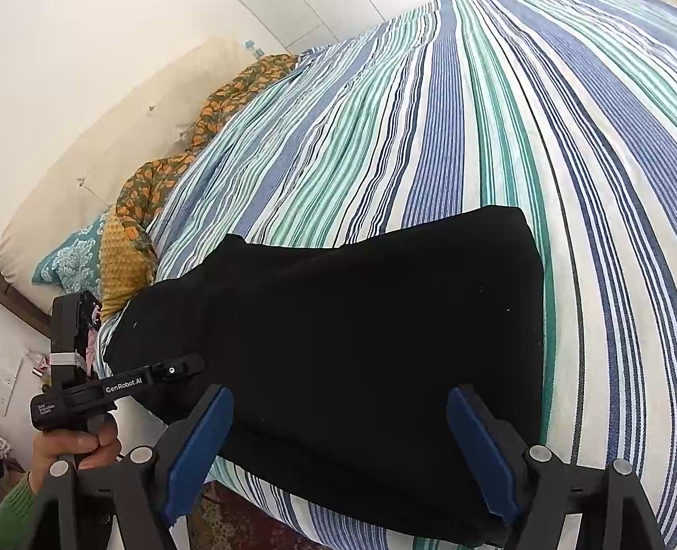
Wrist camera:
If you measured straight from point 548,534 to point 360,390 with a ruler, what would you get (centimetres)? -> 12.7 cm
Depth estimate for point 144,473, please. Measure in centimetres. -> 5.8 cm
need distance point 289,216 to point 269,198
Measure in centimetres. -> 12.5 cm
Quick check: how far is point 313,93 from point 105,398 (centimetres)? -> 83.6 cm
